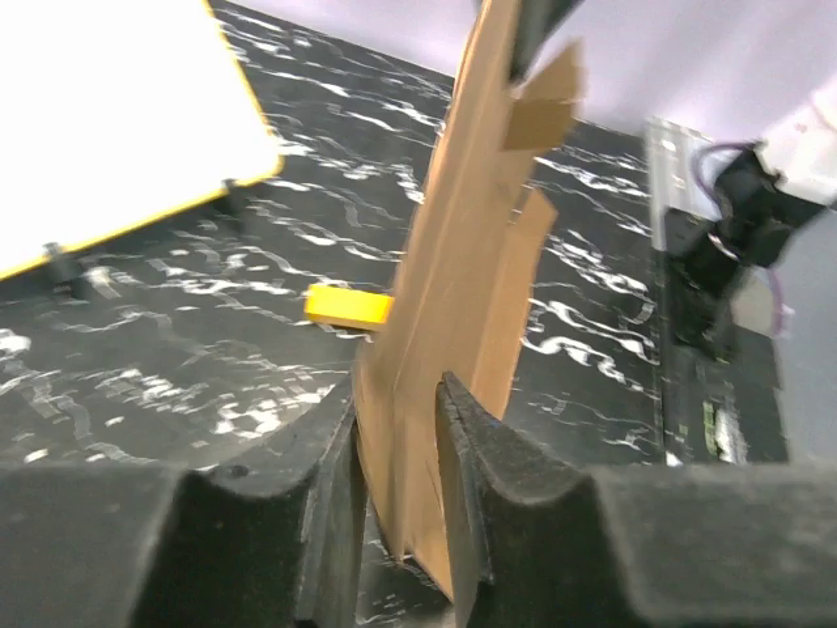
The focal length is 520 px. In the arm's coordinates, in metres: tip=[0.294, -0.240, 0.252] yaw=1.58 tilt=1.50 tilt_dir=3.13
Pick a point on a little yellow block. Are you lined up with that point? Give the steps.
Little yellow block: at (335, 306)
Going straight down, the gripper lands at: (329, 551)
Gap right in the image ≈ -0.015 m
Gap up in the image ≈ 0.183 m
Image right, in the arm's axes = (cos(yaw), sin(yaw)) = (cos(1.58), sin(1.58)) = (-0.009, 1.000)
Image up, in the arm's axes = (-sin(yaw), cos(yaw)) = (-1.000, -0.009)
Move = gap right × image right + gap up × image up = -0.015 × (-0.009, 1.000) + 0.183 × (-1.000, -0.009) = (-0.183, -0.017) m
Goal = tip + move = (0.294, -0.240) + (-0.183, -0.017) = (0.111, -0.257) m
Length of the move = √((-0.183)² + (-0.017)²) = 0.184 m
Lined up (within 0.02 m)? 0.184 ≥ 0.02, so no
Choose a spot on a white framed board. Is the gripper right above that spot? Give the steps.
White framed board: at (132, 114)
Going straight down, the gripper lands at: (329, 551)
Gap right in the image ≈ -0.200 m
Gap up in the image ≈ 0.309 m
Image right, in the arm's axes = (cos(yaw), sin(yaw)) = (cos(1.58), sin(1.58)) = (-0.009, 1.000)
Image up, in the arm's axes = (-sin(yaw), cos(yaw)) = (-1.000, -0.009)
Move = gap right × image right + gap up × image up = -0.200 × (-0.009, 1.000) + 0.309 × (-1.000, -0.009) = (-0.307, -0.203) m
Goal = tip + move = (0.294, -0.240) + (-0.307, -0.203) = (-0.013, -0.443) m
Length of the move = √((-0.307)² + (-0.203)²) = 0.368 m
Lined up (within 0.02 m)? 0.368 ≥ 0.02, so no
